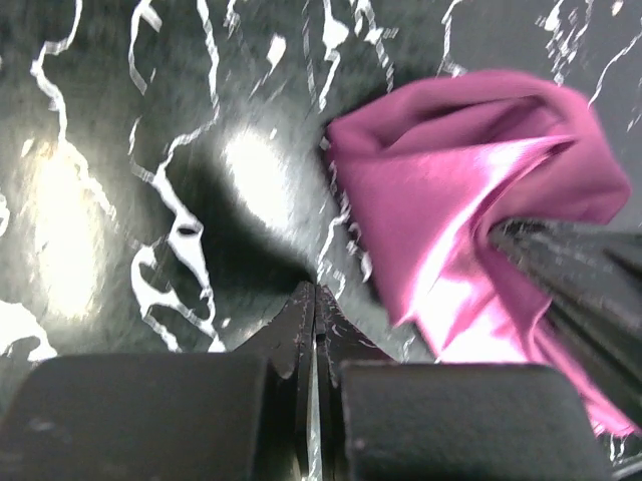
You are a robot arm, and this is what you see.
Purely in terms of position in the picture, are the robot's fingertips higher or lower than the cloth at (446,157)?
lower
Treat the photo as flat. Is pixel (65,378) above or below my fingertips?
below
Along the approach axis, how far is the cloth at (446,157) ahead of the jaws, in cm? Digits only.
1.8
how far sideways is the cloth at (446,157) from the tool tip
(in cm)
right: 4.1
